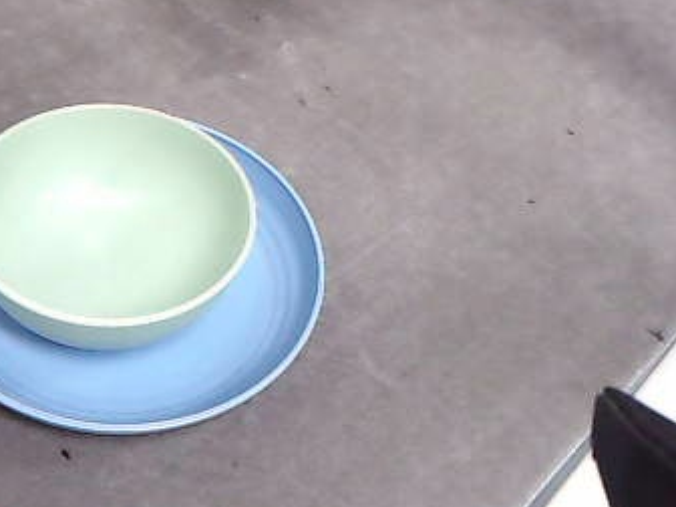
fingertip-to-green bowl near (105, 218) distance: 37 cm.
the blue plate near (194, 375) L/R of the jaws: Left.
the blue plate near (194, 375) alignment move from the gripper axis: 3 cm left, then 16 cm down.
